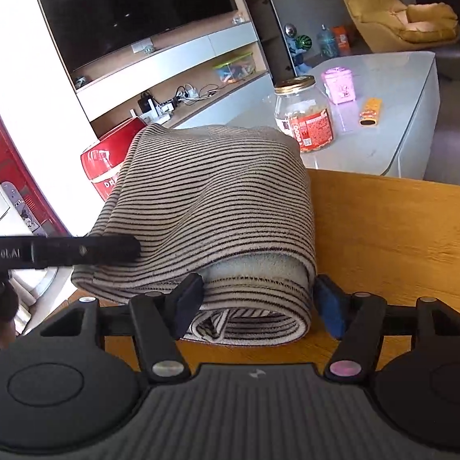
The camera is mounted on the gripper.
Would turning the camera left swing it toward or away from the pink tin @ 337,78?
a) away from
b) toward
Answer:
a)
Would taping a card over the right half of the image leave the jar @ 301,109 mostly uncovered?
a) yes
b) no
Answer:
b)
